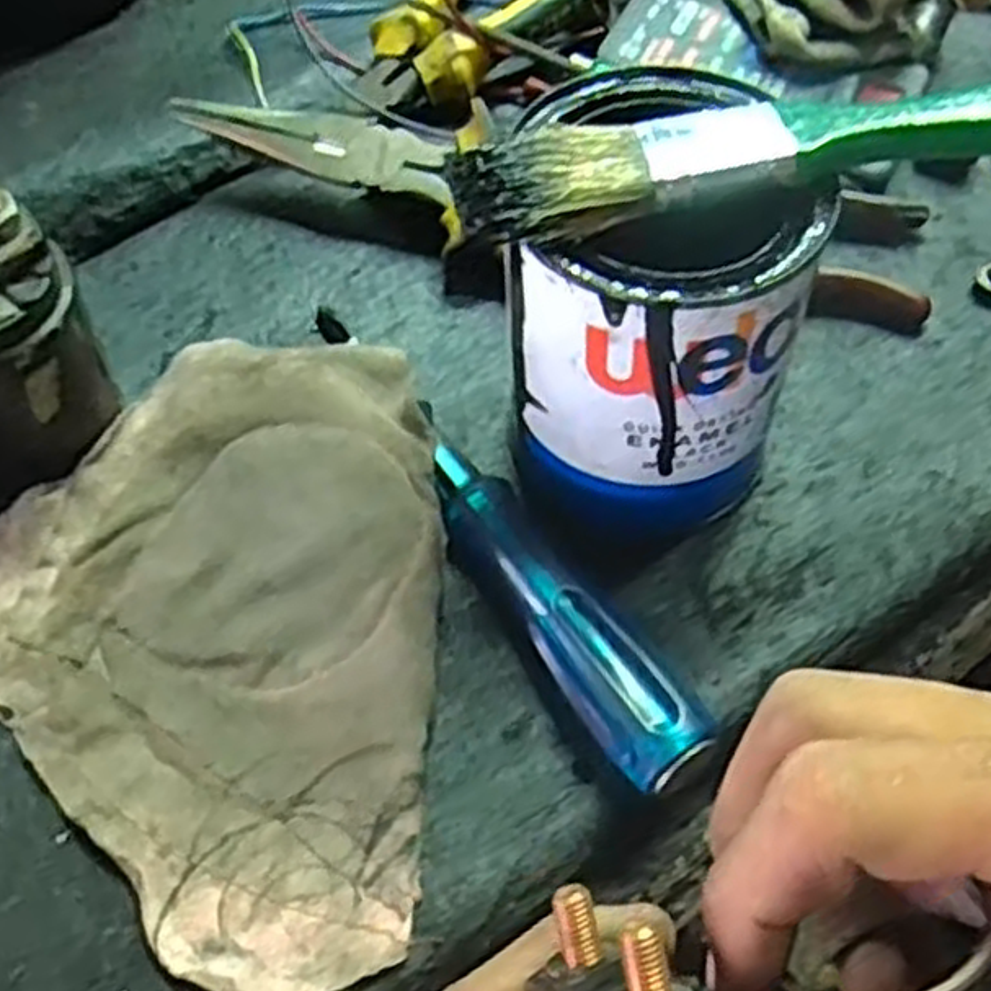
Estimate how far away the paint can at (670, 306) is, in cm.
31.1
